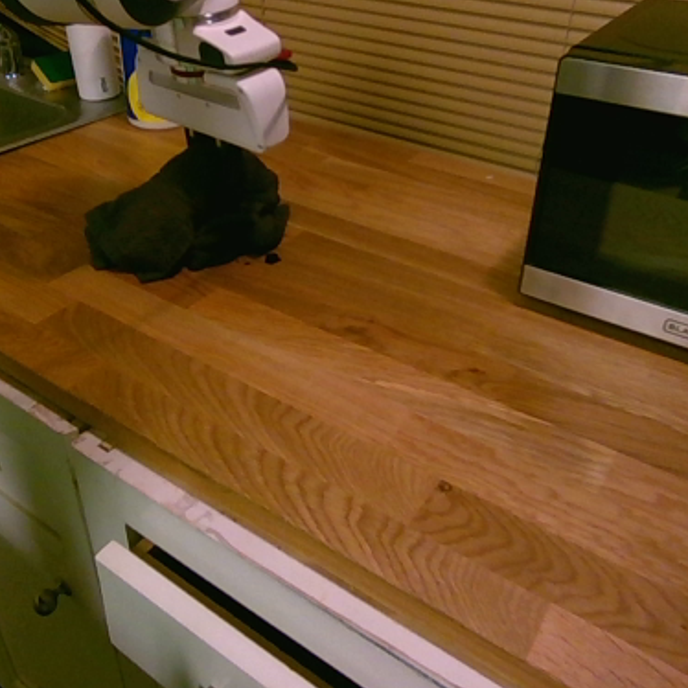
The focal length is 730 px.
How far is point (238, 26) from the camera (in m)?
0.679
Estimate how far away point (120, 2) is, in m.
0.571
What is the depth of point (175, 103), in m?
0.760
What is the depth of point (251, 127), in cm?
68.9
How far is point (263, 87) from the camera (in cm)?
67.1
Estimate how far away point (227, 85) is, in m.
0.685
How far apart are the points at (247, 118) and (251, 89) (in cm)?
3.4
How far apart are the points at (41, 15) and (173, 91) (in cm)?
16.0
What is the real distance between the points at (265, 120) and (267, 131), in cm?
1.1
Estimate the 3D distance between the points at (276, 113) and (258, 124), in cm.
2.3
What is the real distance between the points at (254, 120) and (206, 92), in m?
0.074
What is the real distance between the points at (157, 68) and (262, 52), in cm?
14.9
